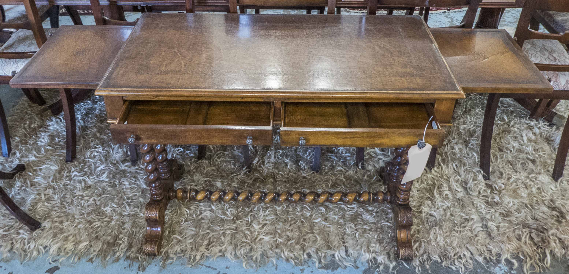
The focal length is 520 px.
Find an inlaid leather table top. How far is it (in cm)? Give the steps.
Location: (280, 58)
Opposite edges: (118, 55), (445, 64)
Span in pixels = sqrt((445 - 118)^2 + (64 - 55)^2) = 327 px
Physical span: about 92.5 cm
Depth = focal length * physical span / span in pixels = 520 * 92.5 / 327 = 147.1 cm
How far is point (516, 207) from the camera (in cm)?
171.2
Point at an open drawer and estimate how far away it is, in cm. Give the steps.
Location: (359, 125)
Opposite edges: (283, 123), (438, 125)
Span in pixels = sqrt((438 - 283)^2 + (125 - 123)^2) = 155 px
Physical span: about 42.2 cm
Depth = focal length * physical span / span in pixels = 520 * 42.2 / 155 = 141.6 cm
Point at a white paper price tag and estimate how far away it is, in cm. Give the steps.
Location: (416, 162)
Opposite edges: (406, 182), (426, 143)
Span in pixels = sqrt((426 - 406)^2 + (182 - 143)^2) = 44 px
Physical span: about 11.7 cm
Depth = focal length * physical span / span in pixels = 520 * 11.7 / 44 = 138.3 cm
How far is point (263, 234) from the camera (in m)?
1.63
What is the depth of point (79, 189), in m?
1.78
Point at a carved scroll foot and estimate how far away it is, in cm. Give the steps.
Location: (154, 226)
Opposite edges: (151, 255), (157, 201)
Span in pixels = sqrt((157 - 151)^2 + (255 - 201)^2) = 54 px
Physical span: about 17.0 cm
Depth = focal length * physical span / span in pixels = 520 * 17.0 / 54 = 163.7 cm
